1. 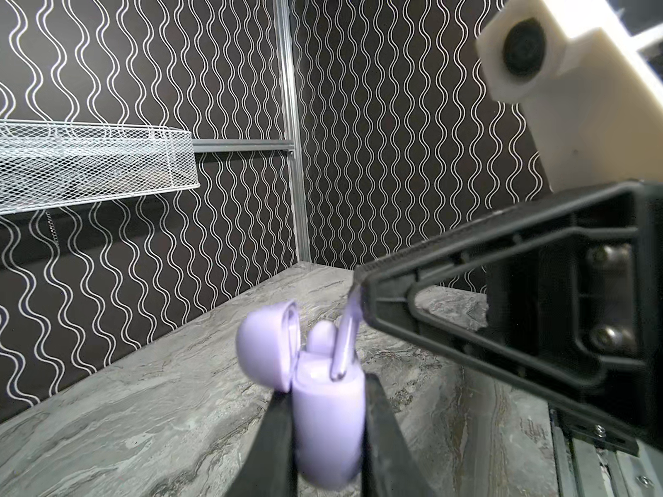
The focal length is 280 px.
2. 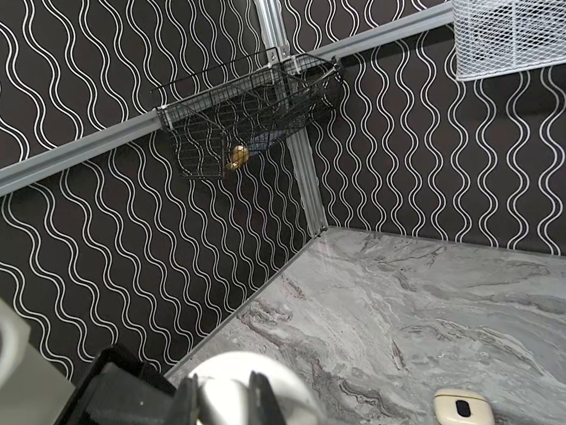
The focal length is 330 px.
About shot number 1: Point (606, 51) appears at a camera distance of eight centimetres.
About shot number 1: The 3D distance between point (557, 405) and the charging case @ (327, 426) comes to seven centimetres.
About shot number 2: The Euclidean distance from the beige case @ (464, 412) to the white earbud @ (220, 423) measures forty-two centimetres.
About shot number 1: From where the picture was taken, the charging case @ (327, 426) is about seven centimetres away.
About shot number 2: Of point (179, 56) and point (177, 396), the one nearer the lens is point (177, 396).
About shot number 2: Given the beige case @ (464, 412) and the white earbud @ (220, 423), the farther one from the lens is the beige case.
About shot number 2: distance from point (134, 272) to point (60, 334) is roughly fourteen centimetres
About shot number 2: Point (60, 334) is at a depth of forty-six centimetres.
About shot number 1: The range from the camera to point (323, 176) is ninety-six centimetres.
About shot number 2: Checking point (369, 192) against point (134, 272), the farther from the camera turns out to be point (369, 192).
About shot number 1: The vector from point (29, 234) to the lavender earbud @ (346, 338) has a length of sixty-six centimetres.
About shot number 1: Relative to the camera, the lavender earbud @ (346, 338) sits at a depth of nine centimetres.
